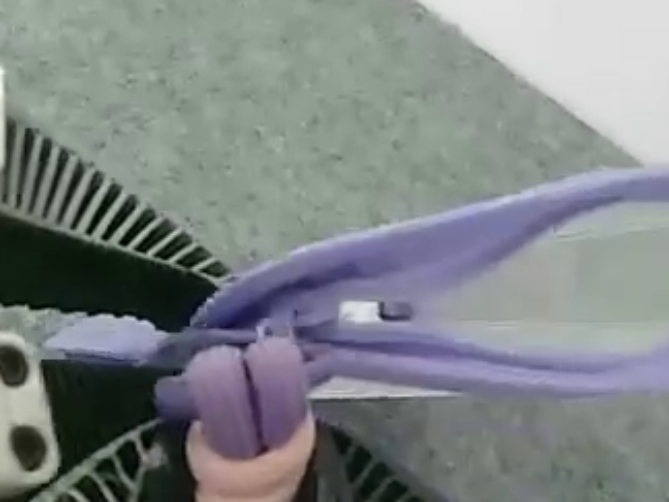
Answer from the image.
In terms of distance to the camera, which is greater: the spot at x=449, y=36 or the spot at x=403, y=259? Farther: the spot at x=449, y=36
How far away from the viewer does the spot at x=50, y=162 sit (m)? Approximately 0.149m.
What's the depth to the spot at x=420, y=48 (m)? Estimated at 0.500m.
